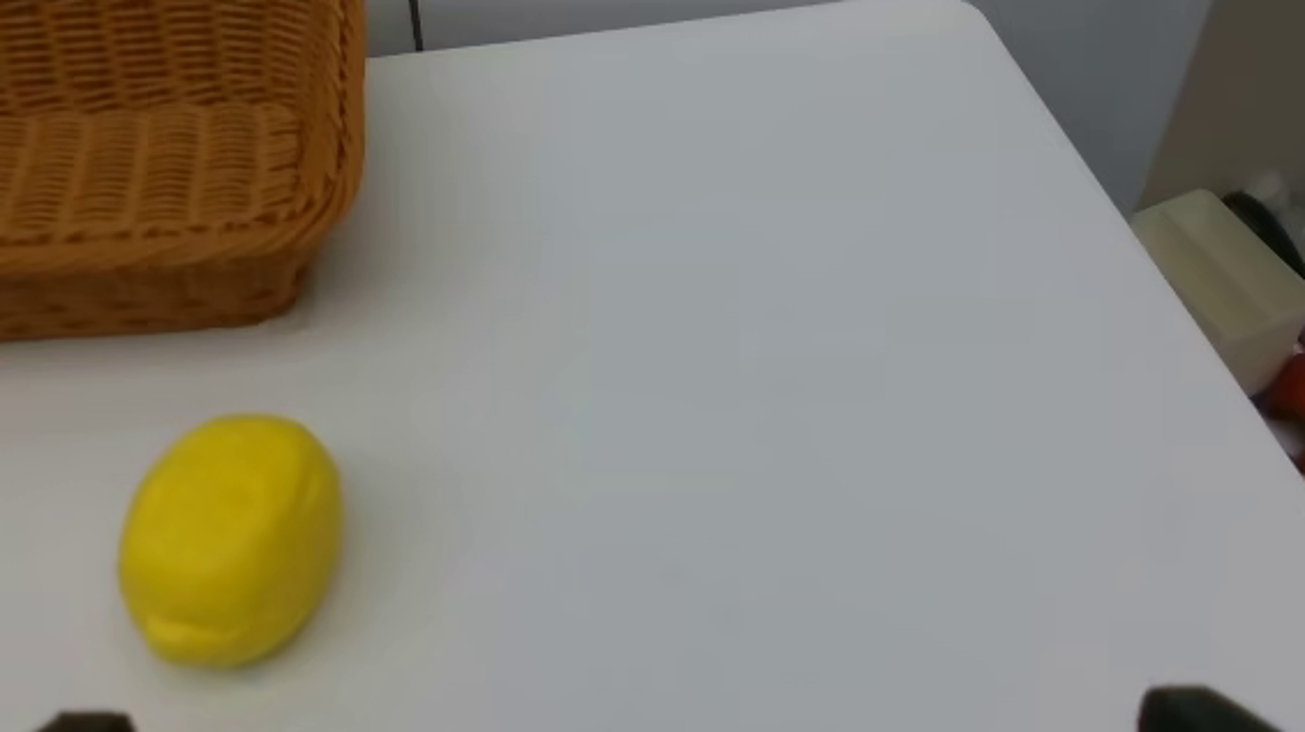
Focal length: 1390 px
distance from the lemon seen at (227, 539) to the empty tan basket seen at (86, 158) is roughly 28.6 centimeters
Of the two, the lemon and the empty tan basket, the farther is the empty tan basket.
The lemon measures 6.7 centimeters across.
